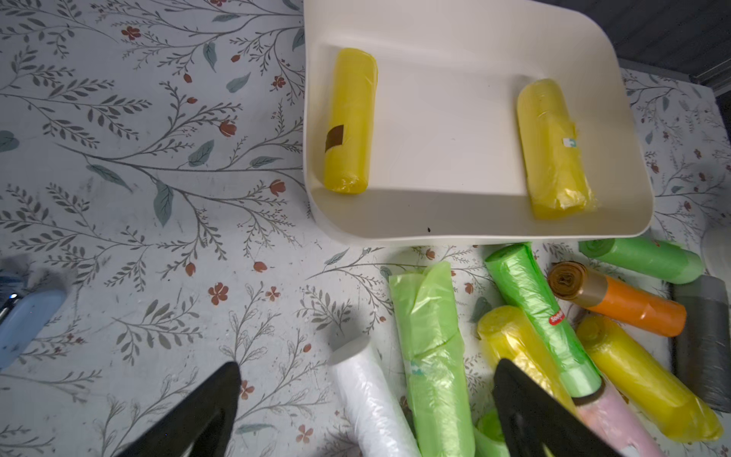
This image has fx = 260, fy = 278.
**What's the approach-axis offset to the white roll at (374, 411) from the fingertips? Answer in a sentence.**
The forward distance from the fingertips along the gripper's axis to the white roll at (374, 411) is 5.2 centimeters.

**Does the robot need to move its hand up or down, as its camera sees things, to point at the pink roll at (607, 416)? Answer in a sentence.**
The gripper, to aim squarely at the pink roll at (607, 416), must move in the image down.

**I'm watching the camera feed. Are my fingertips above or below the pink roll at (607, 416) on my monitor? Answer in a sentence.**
In the shot, the fingertips are above the pink roll at (607, 416).

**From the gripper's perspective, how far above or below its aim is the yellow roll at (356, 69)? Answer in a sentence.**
Measured in the wrist cam image, the yellow roll at (356, 69)'s vertical distance from the end effector's aim line is 10.5 centimeters up.

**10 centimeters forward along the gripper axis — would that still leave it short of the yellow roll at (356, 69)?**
Yes.

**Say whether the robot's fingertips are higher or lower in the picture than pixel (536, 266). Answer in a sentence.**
In the picture, the robot's fingertips appear lower than pixel (536, 266).

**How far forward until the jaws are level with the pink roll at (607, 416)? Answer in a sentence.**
The gripper's remaining advance to be level with the pink roll at (607, 416) is 7.6 centimeters.

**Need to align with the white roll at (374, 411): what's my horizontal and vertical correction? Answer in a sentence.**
The in-plane displacement between the gripper axis and the white roll at (374, 411) amounts to 0.7 centimeters to the right and 11.6 centimeters down.

